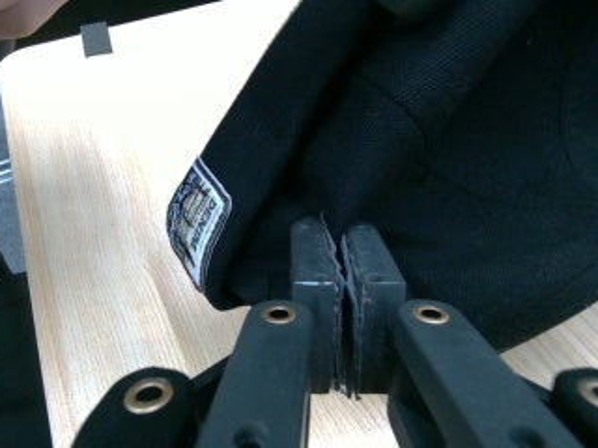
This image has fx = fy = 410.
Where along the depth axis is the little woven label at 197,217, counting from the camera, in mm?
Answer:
101 millimetres
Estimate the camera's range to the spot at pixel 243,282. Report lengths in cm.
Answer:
11.3 centimetres
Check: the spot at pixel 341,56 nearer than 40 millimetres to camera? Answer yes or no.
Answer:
No
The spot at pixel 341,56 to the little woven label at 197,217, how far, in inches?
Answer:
2.0 inches
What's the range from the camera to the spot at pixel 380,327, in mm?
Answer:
79 millimetres
